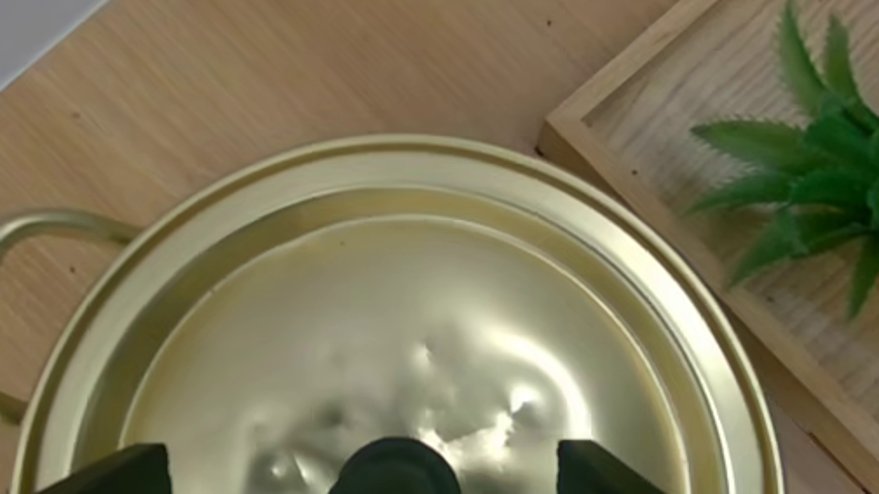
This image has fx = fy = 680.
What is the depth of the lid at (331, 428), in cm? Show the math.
Actual size ≈ 16.6 cm
Edges: (21, 428), (771, 428)
Apparent size = 771 − 21 = 750 px
Distance = focal length × actual size ÷ apparent size = 680 × 16.6 ÷ 750 = 15.1 cm
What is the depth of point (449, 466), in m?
0.145
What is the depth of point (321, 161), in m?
0.158
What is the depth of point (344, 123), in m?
0.238
